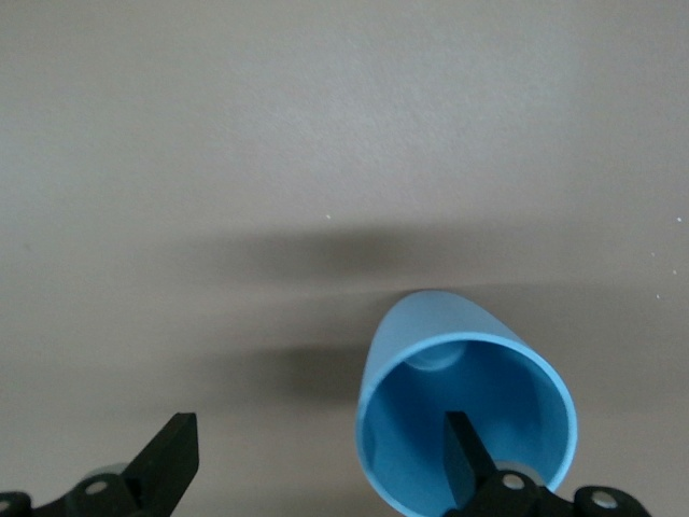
Please check if the fingers are aligned to the blue cup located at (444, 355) within 3 centimeters.
No.
how far ahead along the gripper direction is the blue cup
I need it in cm.
9.2
